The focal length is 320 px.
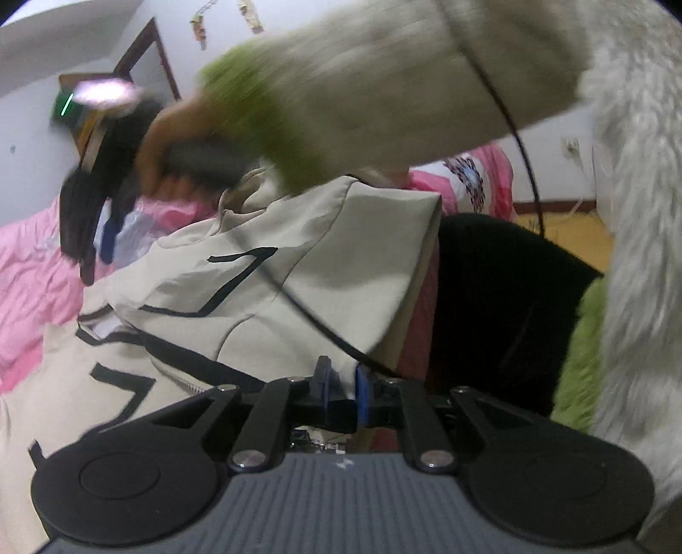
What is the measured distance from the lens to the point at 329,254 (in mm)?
243

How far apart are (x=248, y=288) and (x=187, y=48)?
7.410 ft

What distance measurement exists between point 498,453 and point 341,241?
8.21 inches

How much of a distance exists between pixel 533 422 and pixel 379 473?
1.65 inches

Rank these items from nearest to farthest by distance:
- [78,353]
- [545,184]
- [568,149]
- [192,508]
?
[192,508]
[78,353]
[568,149]
[545,184]

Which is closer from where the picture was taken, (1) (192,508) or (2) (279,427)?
(1) (192,508)

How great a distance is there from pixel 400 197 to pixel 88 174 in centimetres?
25.2

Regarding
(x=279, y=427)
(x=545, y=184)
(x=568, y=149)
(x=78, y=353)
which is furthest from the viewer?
(x=545, y=184)

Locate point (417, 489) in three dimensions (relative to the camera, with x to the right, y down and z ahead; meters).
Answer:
(0.014, 0.037, 0.051)

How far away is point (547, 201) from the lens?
1199 millimetres

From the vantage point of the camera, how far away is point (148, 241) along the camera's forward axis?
58.9cm

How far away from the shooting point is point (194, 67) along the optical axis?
61.11 inches

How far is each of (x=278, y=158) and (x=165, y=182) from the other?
0.083 m

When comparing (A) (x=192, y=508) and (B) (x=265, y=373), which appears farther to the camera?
(B) (x=265, y=373)

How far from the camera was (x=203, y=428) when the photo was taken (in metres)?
0.067

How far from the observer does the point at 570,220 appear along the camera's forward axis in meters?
1.160

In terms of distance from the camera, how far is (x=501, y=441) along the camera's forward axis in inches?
2.38

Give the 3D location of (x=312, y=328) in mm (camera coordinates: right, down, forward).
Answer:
(-18, 21, 183)

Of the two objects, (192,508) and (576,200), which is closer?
(192,508)

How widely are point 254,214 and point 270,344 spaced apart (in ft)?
0.764

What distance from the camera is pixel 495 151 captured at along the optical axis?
0.611 meters

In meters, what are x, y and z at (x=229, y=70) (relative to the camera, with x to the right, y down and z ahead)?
(-0.068, -0.133, 0.149)

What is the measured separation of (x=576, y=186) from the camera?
1099 mm
